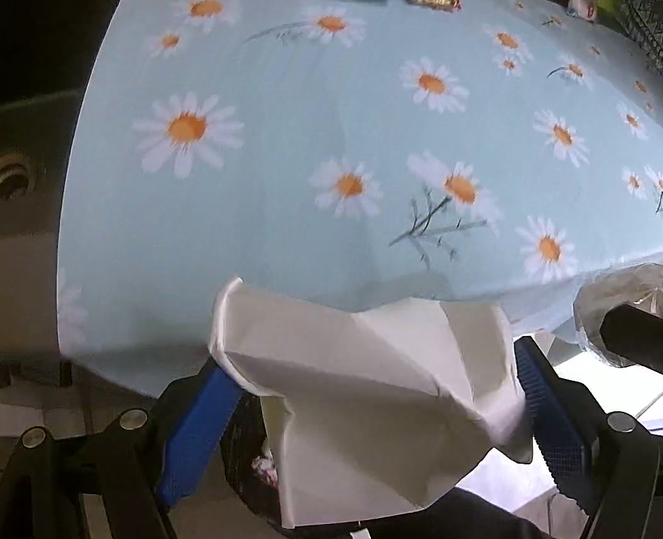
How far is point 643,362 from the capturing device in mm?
103

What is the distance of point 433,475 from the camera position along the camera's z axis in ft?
0.312

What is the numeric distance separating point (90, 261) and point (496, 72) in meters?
0.351

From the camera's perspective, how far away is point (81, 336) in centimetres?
15.8

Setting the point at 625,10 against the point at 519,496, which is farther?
the point at 519,496

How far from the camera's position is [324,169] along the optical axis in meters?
0.221

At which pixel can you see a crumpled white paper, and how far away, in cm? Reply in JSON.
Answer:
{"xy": [367, 400], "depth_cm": 8.9}

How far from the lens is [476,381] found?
83 mm

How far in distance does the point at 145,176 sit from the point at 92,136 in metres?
0.050

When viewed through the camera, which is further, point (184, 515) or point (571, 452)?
point (184, 515)

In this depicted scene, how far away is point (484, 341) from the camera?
93mm

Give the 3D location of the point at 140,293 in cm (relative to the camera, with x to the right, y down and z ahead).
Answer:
(-9.3, 1.3, 17.3)

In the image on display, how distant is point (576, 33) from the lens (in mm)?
412

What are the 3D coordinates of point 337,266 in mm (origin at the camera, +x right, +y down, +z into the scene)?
(3, -1, 201)

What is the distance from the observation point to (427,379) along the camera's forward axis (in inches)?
3.17

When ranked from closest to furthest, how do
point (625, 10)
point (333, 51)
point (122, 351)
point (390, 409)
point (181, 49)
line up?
point (390, 409)
point (122, 351)
point (181, 49)
point (333, 51)
point (625, 10)

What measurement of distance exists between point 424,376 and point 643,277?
0.369ft

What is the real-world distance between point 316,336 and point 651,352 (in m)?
0.112
